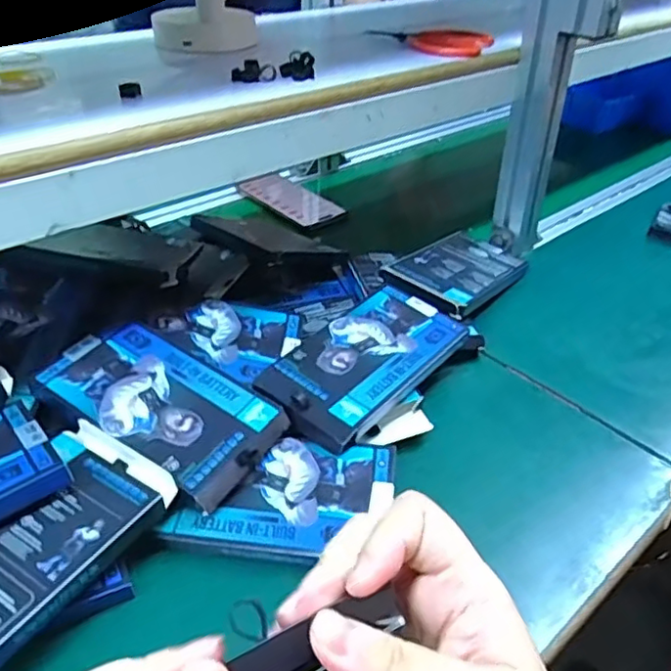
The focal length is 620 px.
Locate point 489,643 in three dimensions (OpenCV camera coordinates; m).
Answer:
(0.051, 0.102, 0.203)

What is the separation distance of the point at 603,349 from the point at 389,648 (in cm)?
49.3

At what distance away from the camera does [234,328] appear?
0.544m

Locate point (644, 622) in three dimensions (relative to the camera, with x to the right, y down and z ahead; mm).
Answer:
(529, 492, 1046)

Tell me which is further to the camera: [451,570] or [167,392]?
[167,392]

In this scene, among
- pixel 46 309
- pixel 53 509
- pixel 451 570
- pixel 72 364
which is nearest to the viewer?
pixel 451 570

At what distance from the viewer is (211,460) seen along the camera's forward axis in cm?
42.7

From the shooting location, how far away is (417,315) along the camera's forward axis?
1.839 ft

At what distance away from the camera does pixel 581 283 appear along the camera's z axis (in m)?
0.710

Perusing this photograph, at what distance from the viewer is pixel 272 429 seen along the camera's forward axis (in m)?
0.456

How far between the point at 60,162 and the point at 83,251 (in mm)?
185

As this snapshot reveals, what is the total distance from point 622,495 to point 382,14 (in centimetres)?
63.4

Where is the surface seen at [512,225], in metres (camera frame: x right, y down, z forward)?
(0.210, -0.131, 0.737)

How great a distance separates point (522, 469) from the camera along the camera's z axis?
1.586 ft

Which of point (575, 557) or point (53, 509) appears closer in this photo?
point (53, 509)

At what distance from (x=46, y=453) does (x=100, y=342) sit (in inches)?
4.70

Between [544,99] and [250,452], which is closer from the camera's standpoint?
[250,452]

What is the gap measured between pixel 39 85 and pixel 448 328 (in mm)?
390

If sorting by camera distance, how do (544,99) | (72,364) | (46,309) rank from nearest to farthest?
(72,364) < (46,309) < (544,99)

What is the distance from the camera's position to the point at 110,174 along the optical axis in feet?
1.330

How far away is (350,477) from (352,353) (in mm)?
114

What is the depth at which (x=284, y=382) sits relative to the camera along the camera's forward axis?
1.602 feet

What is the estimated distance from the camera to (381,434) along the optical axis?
497 millimetres
